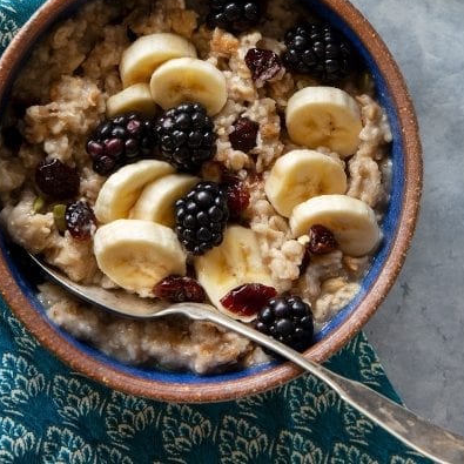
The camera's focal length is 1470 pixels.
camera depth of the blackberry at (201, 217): 0.480 metres
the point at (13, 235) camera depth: 0.488 metres
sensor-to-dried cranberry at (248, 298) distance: 0.485 metres
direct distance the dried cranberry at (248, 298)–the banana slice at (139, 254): 0.039 metres
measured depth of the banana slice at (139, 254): 0.485 metres
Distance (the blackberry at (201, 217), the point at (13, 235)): 0.064 metres
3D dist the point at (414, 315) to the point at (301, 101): 0.105 metres
